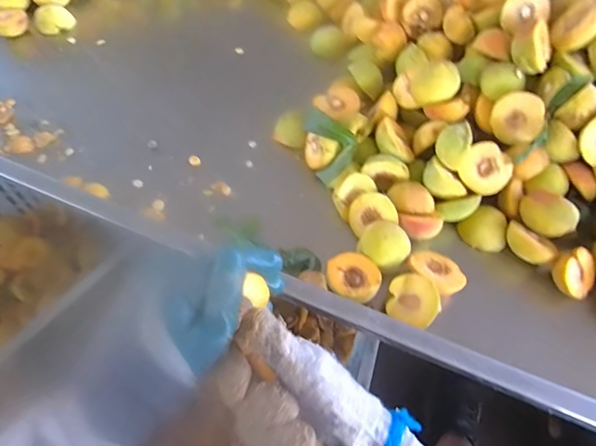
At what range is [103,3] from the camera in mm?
805

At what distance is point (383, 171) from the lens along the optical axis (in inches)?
21.03

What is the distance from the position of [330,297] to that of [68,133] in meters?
0.451

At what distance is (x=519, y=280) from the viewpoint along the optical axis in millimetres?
564

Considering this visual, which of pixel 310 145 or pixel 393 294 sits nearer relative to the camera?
pixel 393 294

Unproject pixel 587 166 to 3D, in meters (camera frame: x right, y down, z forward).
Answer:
(0.371, -0.073, 0.529)

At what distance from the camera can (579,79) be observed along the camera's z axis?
505 mm

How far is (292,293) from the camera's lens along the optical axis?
428mm

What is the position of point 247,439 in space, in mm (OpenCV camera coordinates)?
(-35, 150, 285)

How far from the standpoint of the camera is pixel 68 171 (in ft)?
1.823

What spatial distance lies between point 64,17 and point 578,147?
0.838m

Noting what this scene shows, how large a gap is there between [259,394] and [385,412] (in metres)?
0.095

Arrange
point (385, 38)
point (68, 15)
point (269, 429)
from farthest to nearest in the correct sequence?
1. point (68, 15)
2. point (385, 38)
3. point (269, 429)

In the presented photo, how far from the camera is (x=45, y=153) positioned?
57.4 centimetres

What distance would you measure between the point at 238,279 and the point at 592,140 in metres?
0.469

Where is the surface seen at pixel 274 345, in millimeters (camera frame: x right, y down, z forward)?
(-17, 88, 296)

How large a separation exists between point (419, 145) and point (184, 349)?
41.2 cm

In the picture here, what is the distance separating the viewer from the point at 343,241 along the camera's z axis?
0.559 m

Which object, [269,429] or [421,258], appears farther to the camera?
[421,258]

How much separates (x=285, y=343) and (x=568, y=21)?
0.549m

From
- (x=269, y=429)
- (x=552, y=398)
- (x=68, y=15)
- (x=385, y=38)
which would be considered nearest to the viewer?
(x=269, y=429)

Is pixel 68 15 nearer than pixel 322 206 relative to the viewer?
No

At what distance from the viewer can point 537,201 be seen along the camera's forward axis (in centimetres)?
50.4
